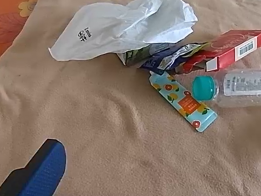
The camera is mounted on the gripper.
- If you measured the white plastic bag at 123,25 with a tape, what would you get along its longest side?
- 19 centimeters
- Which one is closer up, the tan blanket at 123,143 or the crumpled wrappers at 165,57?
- the tan blanket
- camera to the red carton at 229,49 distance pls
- 35 centimeters
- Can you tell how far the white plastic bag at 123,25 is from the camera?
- 32 centimeters
